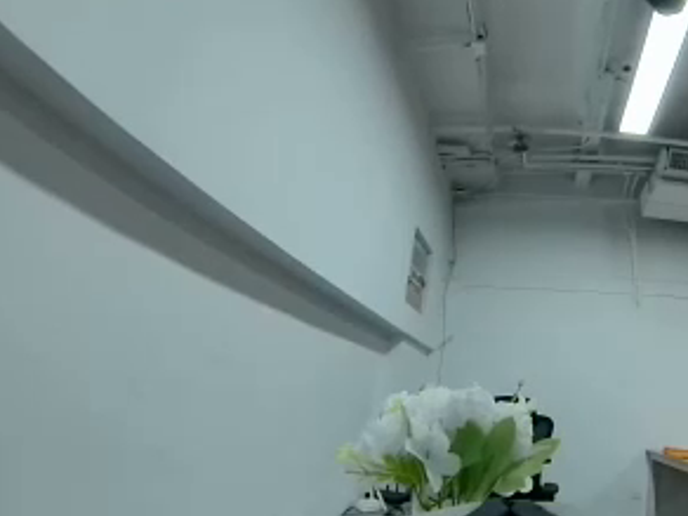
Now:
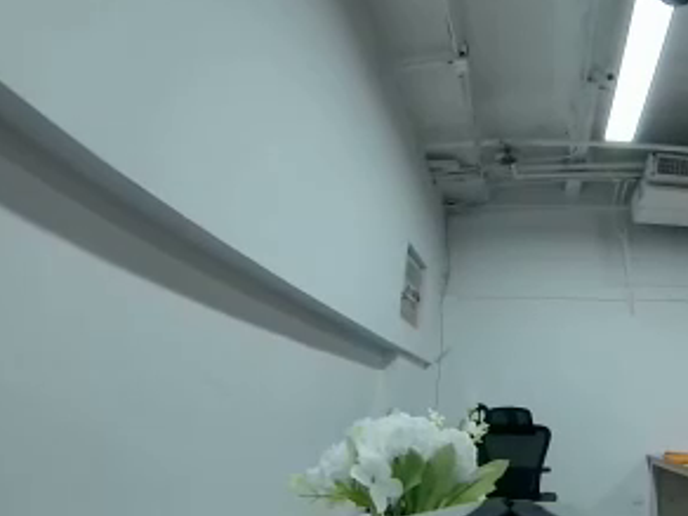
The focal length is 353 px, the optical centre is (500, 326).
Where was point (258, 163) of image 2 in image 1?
[271, 135]
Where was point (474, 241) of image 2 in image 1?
[482, 228]
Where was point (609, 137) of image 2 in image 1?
[622, 130]
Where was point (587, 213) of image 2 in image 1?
[596, 205]
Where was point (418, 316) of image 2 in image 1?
[422, 302]
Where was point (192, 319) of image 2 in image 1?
[196, 293]
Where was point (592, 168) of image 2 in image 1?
[604, 160]
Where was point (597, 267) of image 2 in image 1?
[604, 260]
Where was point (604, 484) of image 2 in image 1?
[602, 478]
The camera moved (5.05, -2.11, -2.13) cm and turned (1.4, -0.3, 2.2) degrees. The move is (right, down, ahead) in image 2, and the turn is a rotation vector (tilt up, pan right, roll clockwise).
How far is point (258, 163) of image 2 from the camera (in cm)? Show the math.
Match in image 1: (271, 135)
Lens distortion: too large to triangulate
Estimated depth ≈ 97.4 cm
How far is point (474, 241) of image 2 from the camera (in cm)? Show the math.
Match in image 1: (482, 228)
Lens distortion: small
Without the rotation = (482, 228) rotated by (-1.4, 0.3, -2.2) degrees = (480, 238)
Parallax in x = 480 - 474 = 6 px, too small to triangulate
Estimated depth ≈ 330.4 cm
